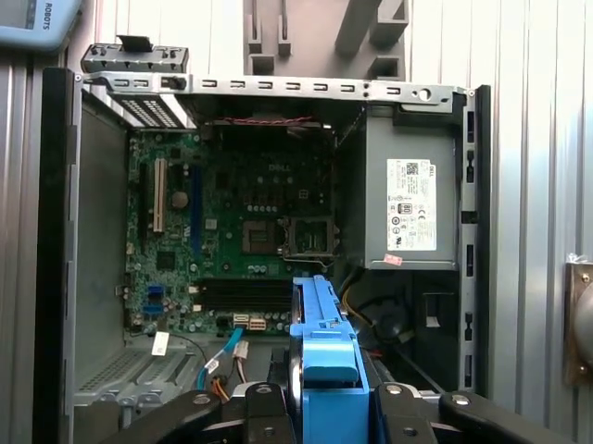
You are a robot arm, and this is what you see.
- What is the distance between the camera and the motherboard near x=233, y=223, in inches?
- around 17.3 in
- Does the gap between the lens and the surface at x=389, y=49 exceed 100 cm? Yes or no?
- no
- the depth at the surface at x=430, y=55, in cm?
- around 47.9 cm
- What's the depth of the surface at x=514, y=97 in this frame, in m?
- around 0.483 m
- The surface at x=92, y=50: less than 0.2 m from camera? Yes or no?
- no
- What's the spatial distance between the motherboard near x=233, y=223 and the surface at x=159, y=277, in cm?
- around 10.8 cm
